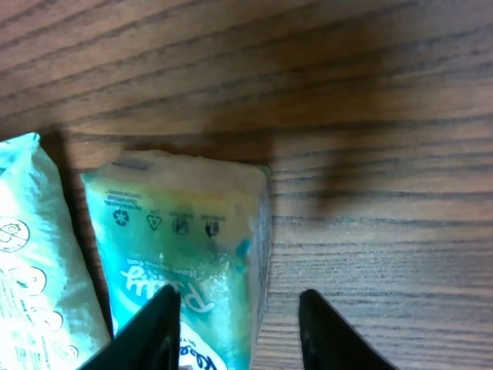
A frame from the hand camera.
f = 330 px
Which way, left or right, would the tissue packet @ [12, 311] travel in the picture if someone kicked it straight at the teal packet @ [180, 206]? right
If a pointer moved straight across the picture from right to left, would it pass the teal packet @ [180, 206] before the tissue packet @ [12, 311]? yes
Suppose a lens blur is added that grows stronger with distance from the camera. Which of the teal packet @ [180, 206] or the tissue packet @ [12, 311] would be more blurred? the tissue packet
If depth keying removed only the more distant of the tissue packet @ [12, 311] and the teal packet @ [180, 206], would the teal packet @ [180, 206] disappear from the picture? no
